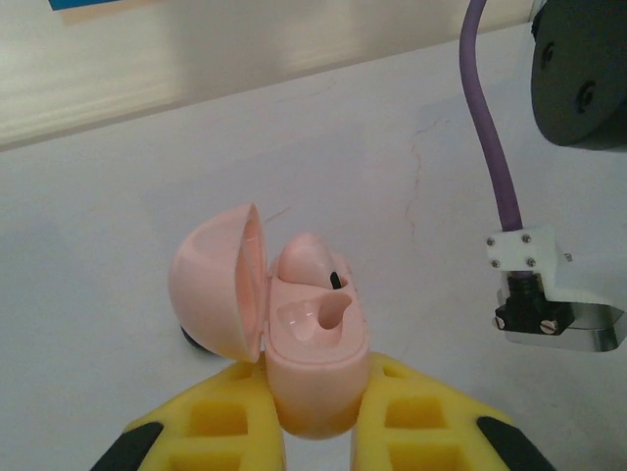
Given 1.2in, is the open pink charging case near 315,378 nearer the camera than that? No.
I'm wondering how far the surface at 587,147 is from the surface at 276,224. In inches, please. Around 10.3in.
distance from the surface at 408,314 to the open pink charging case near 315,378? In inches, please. Around 7.8in.
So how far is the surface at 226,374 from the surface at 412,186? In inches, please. Around 12.0in.
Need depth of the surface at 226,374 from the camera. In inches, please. Around 3.1in.
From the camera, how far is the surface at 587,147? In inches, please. Around 3.2in.
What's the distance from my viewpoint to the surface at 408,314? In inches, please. Around 10.0in.
